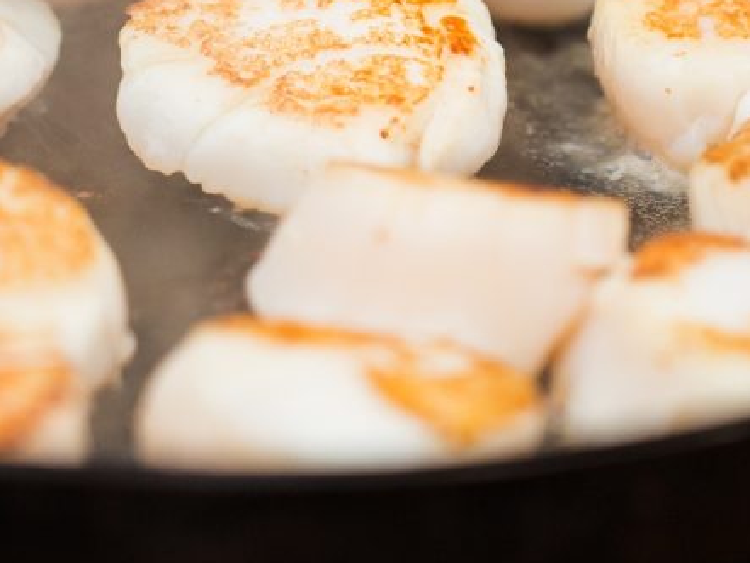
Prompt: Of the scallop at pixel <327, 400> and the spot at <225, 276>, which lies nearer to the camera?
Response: It looks like the scallop at pixel <327, 400> is nearer.

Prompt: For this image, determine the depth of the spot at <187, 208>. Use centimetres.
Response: Looks like 34.4 centimetres.

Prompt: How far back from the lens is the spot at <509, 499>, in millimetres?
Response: Roughly 257 millimetres.

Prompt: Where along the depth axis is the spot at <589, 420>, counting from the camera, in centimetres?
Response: 28.7 centimetres.

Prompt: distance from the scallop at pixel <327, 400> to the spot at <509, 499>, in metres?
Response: Approximately 0.024 metres.

